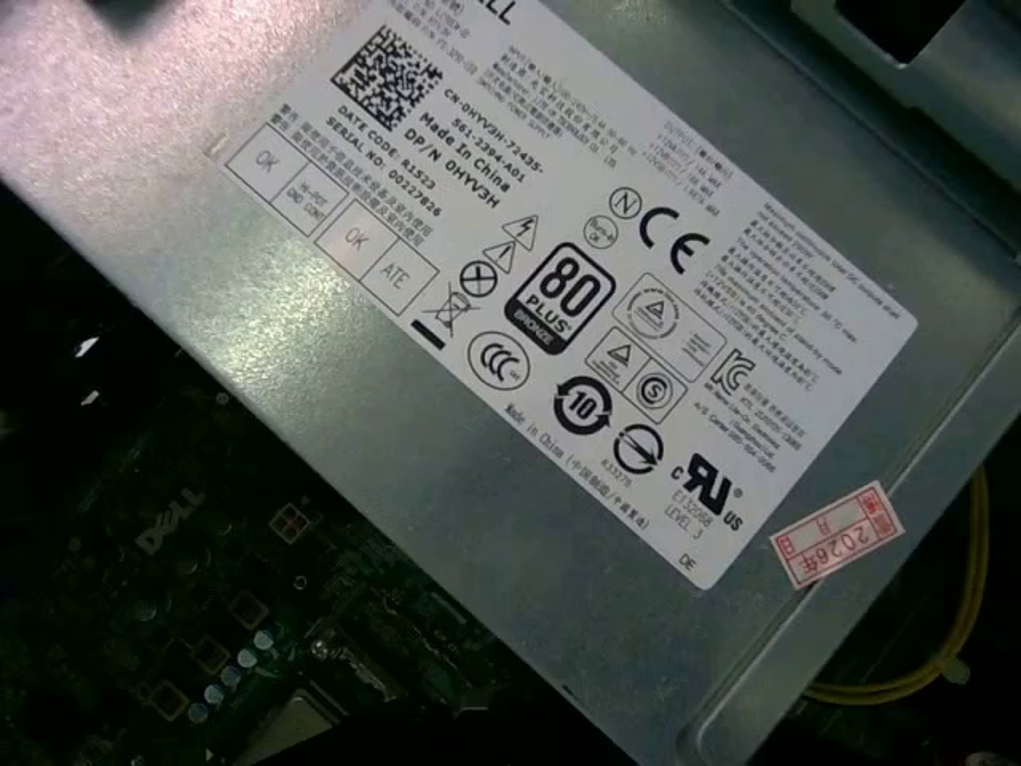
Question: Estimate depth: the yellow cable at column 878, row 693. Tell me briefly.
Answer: Close to 6.1 in.

